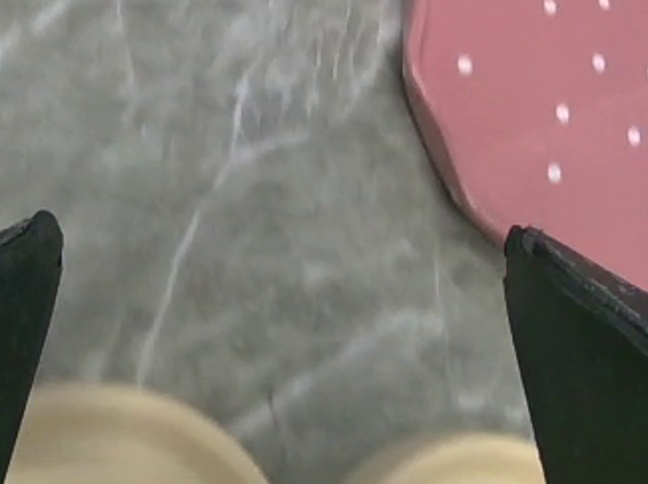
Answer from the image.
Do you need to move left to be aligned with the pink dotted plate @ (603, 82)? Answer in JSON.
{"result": false}
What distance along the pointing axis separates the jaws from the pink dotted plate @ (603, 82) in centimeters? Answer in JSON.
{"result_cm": 13.5}
